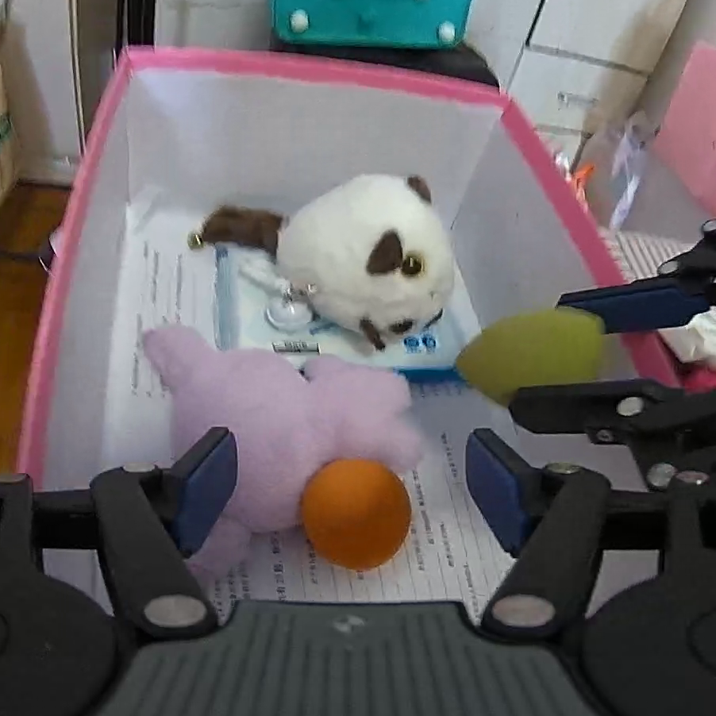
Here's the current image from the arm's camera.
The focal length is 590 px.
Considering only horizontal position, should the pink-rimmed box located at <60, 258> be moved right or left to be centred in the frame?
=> Right
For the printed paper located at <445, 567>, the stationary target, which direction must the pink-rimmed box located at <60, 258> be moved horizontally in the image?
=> Right
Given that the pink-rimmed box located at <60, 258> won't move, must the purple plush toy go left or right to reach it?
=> Left
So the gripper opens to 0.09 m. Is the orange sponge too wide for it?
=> No
